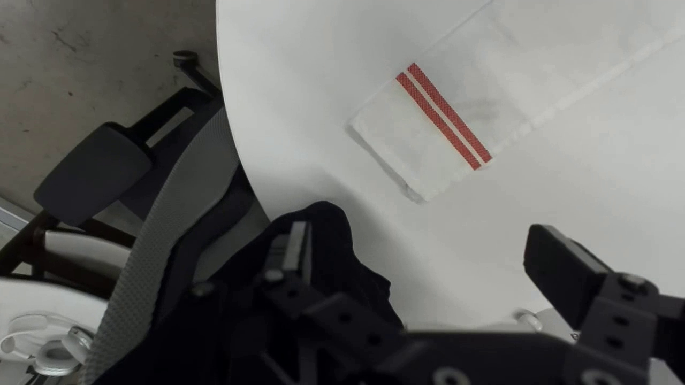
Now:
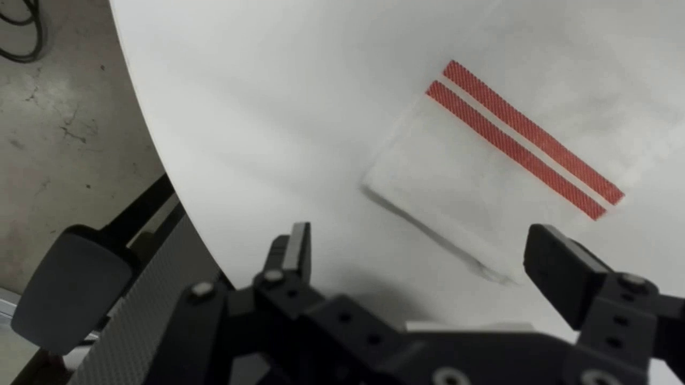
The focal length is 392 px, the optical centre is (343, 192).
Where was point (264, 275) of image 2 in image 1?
on the gripper
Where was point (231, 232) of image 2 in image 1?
[257, 141]
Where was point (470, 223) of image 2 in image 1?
[405, 161]
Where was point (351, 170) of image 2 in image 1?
[342, 115]
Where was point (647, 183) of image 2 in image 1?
[505, 154]
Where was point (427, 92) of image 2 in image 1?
[396, 78]
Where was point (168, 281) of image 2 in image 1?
[198, 170]
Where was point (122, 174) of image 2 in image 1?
[107, 88]
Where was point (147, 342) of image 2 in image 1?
[192, 201]
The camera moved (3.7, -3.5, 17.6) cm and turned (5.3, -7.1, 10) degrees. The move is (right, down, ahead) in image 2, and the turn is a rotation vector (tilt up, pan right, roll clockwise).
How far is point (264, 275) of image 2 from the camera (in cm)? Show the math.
Match in image 1: it moves with the camera, so can't triangulate
Depth by eye ≈ 11.4 cm
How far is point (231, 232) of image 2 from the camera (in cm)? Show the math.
Match in image 1: (257, 141)
Lens distortion: small
Corrected for the turn = (257, 141) rotated by (-5.3, 7.1, -10) degrees = (303, 189)
Shift in x = 303 - 231 = 72 px
Pixels from centre = 303 - 343 = -40 px
Depth = (focal length · move right - pixels from centre · move ahead) / shift = (392 · 3.7 - (-40) · 17.6) / 72 = (1450.4 - (-704)) / 72 = 2154.4 / 72 = 29.9 cm
